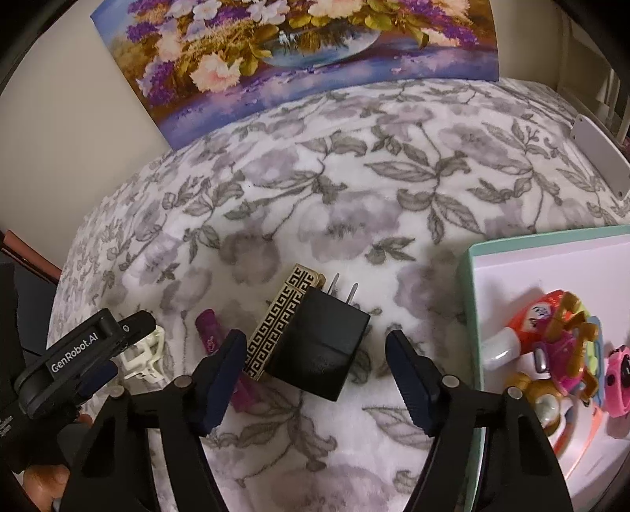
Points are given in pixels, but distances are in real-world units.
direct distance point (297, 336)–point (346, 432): 2.8 in
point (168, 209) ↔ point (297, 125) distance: 7.9 in
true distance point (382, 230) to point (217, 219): 6.2 in
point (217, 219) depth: 8.9 in
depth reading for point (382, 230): 6.6 in
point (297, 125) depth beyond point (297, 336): 5.5 in
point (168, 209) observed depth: 10.8 in
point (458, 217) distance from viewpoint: 6.1 in
